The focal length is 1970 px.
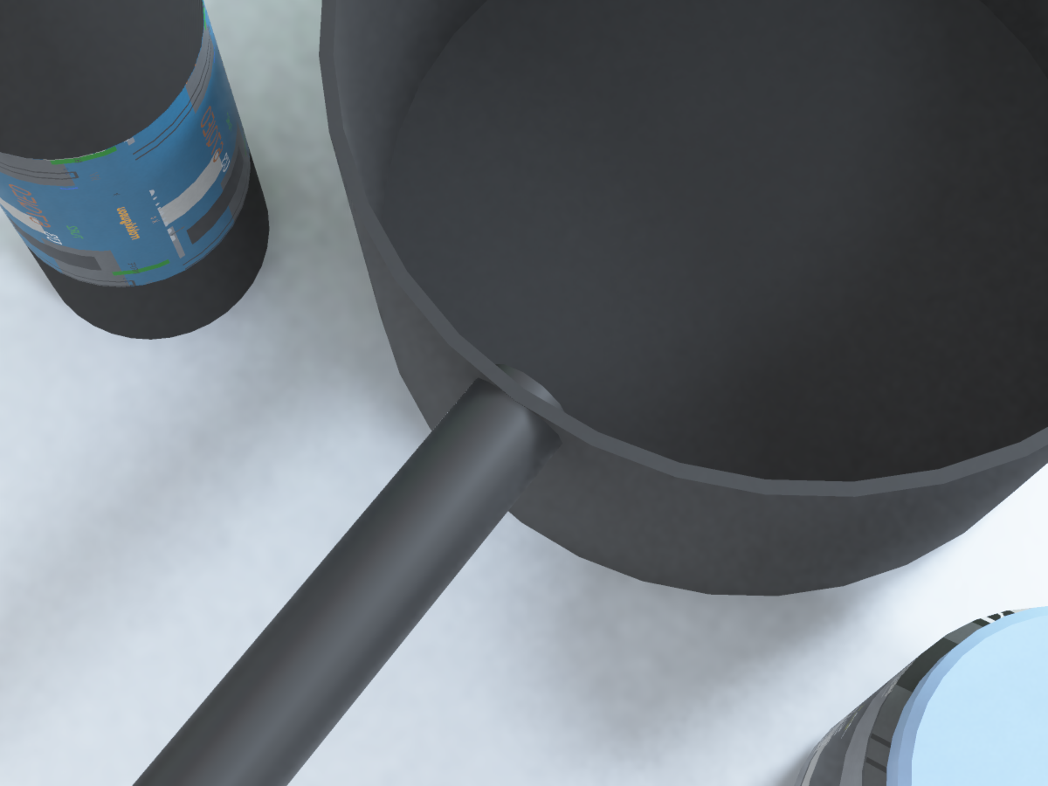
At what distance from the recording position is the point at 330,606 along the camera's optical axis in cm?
36.3

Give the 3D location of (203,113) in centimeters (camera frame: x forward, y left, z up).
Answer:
(42.2, 6.9, 6.0)

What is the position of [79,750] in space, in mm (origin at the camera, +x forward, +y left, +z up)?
(479, 108, -87)

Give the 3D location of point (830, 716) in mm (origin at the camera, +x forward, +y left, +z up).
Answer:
(483, -75, -79)

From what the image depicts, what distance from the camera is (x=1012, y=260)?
0.513m

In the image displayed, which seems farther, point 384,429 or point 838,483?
point 384,429

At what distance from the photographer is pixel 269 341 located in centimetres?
51.0

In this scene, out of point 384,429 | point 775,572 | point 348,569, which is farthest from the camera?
point 384,429

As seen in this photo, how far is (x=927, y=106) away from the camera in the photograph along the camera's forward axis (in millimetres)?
526

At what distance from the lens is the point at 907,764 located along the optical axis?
1.134 ft

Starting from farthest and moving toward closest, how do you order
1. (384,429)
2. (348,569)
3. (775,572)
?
(384,429) > (775,572) > (348,569)

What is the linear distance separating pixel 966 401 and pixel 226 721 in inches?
9.07

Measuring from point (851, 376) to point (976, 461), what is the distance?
12.3cm

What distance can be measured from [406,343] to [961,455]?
150 mm

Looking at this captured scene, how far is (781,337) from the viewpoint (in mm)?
507

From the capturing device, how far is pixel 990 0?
1.742ft

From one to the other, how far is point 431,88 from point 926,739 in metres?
0.248

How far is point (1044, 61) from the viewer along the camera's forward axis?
52.6 centimetres

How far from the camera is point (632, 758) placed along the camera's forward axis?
47.9 centimetres

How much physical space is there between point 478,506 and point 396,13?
0.503ft

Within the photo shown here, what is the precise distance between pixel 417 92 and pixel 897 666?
0.195m

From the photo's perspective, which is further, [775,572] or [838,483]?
[775,572]

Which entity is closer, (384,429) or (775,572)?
(775,572)
